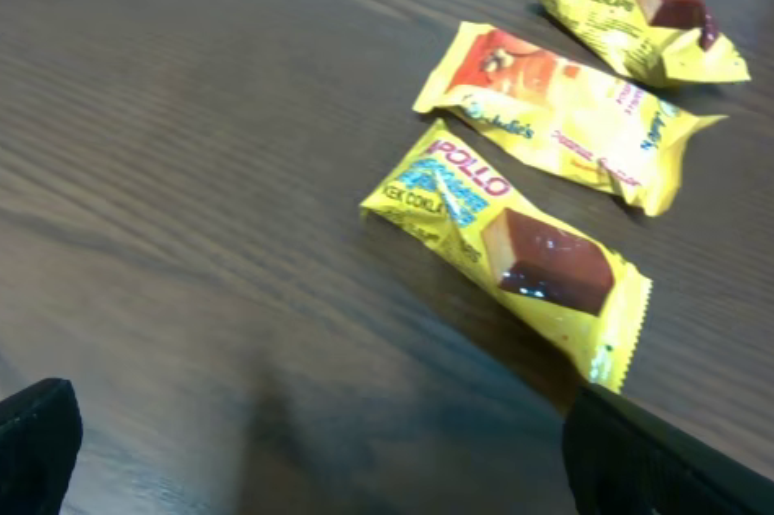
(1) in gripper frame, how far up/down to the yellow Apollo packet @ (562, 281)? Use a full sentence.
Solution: The up/down offset of the yellow Apollo packet @ (562, 281) from the tool axis, in the end effector's frame, is 2.7 centimetres down.
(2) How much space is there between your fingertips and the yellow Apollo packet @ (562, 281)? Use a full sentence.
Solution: From the fingertips, the distance to the yellow Apollo packet @ (562, 281) comes to 12.4 centimetres.
